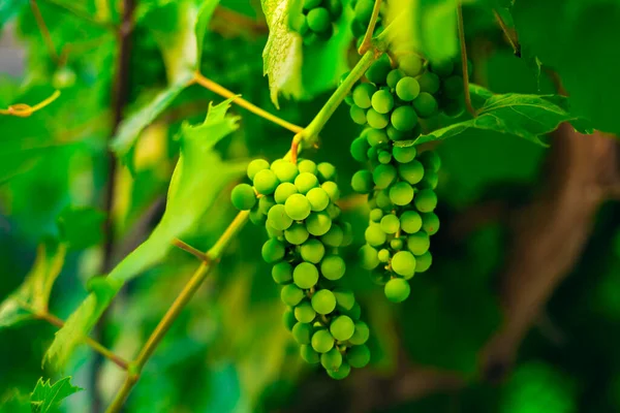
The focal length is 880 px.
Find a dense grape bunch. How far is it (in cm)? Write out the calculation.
Location: (307, 258)
Edges: (276, 161), (344, 376)
Span in the image = √((344 - 276)² + (376 - 161)²) = 225 px
True span ≈ 11.1 cm
Depth = focal length × true span / span in the image = 880 × 11.1 / 225 = 43.4 cm
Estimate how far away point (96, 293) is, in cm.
48.1
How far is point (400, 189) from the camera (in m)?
0.432
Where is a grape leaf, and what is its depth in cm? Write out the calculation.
Location: (174, 221)
Edges: (58, 363), (238, 118)
Span in the image = √((238 - 58)² + (363 - 118)²) = 304 px
True span ≈ 14.4 cm
Depth = focal length × true span / span in the image = 880 × 14.4 / 304 = 41.7 cm
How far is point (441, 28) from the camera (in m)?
0.317
